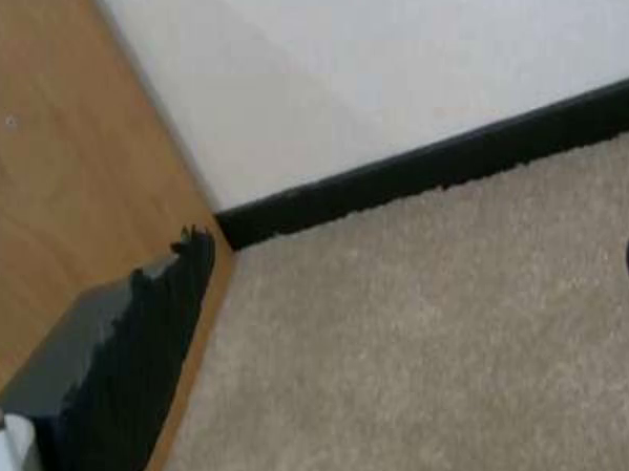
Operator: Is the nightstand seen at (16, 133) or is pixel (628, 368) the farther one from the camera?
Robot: the nightstand seen at (16, 133)
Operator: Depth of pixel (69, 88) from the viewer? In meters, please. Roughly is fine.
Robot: around 0.57 meters
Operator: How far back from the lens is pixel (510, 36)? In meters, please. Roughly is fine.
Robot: around 0.53 meters
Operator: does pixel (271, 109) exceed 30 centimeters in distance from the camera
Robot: yes
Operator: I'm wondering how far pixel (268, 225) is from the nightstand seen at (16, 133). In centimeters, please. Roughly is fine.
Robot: around 32 centimeters
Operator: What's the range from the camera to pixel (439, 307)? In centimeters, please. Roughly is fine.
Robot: around 54 centimeters
